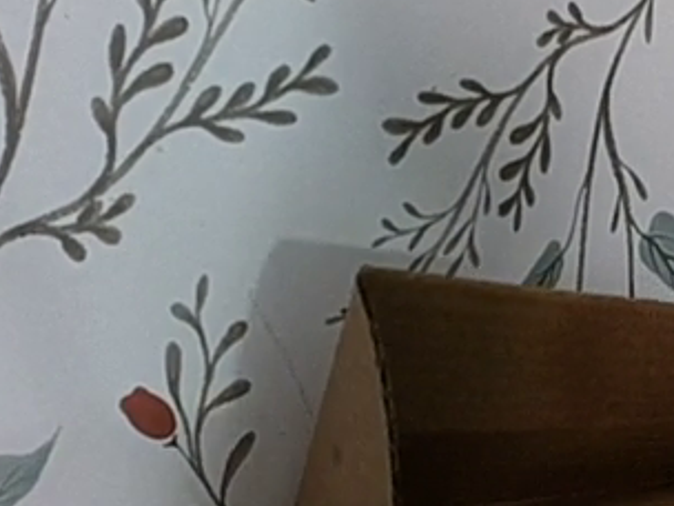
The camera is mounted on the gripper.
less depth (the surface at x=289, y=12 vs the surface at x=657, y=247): surface at x=289, y=12
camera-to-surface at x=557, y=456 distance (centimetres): 12.4
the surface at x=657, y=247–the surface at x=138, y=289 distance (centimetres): 11.2
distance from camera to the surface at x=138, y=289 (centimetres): 12.1
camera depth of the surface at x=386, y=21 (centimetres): 12.8
